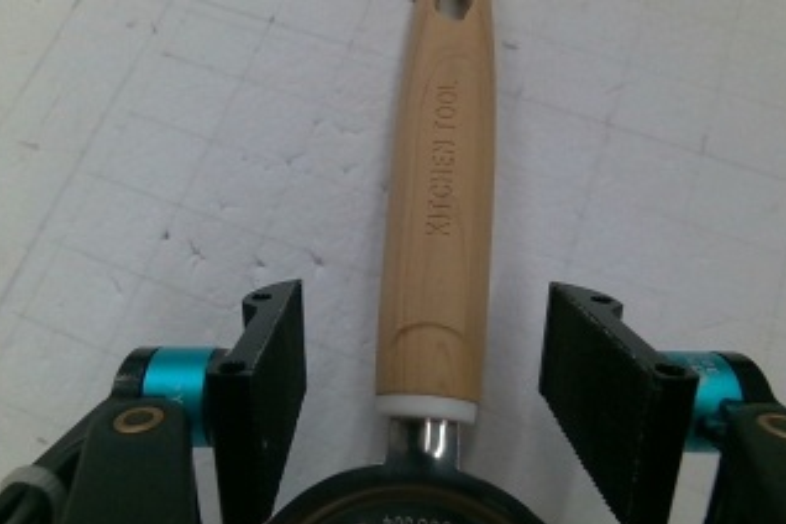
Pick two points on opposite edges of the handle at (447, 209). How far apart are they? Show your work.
True span ≈ 2.3 cm
Edges: (388, 205), (492, 212)
Apparent span = √((492 - 388)² + (212 - 205)²) = 104 px
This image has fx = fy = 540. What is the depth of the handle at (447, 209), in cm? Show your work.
Distance from the camera = focal length · true span / apparent span = 540 · 2.3 / 104 = 11.9 cm
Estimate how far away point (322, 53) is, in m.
0.145
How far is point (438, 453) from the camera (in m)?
0.104
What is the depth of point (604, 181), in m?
0.134
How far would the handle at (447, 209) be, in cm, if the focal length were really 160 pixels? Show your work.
Distance from the camera = focal length · true span / apparent span = 160 · 2.3 / 104 = 3.5 cm
